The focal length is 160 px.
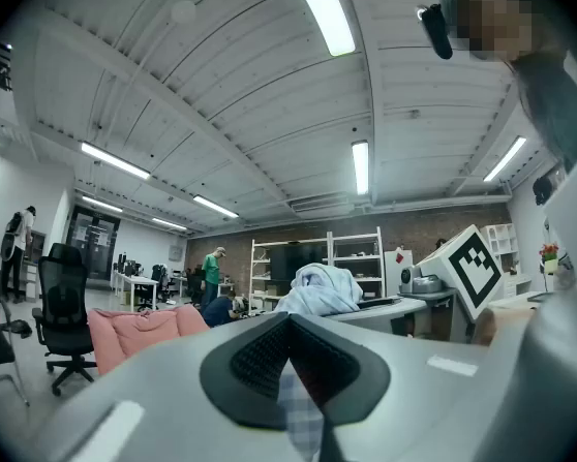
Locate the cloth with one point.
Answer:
(299, 416)

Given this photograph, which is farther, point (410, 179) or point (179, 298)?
point (179, 298)

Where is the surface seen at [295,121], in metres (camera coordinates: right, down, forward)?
(0.088, -1.444, 1.827)

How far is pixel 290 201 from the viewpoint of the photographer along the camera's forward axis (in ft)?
12.29

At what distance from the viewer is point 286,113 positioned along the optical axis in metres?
1.71

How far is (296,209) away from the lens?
3837mm

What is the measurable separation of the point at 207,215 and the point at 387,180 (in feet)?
16.47

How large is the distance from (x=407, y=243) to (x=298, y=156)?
3128mm

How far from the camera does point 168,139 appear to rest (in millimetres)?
1863

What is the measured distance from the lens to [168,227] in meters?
4.71

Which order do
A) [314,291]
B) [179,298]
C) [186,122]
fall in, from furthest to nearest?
[179,298] > [186,122] > [314,291]

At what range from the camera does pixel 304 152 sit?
2.37 meters

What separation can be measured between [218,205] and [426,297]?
3.76 meters

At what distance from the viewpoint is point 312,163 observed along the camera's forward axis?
2.64m

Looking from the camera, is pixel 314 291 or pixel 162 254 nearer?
pixel 314 291

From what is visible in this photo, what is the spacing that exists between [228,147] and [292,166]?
3.802ft

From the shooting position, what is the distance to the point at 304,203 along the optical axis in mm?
3677

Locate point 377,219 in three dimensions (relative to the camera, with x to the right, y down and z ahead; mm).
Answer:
(2248, -304, 3616)
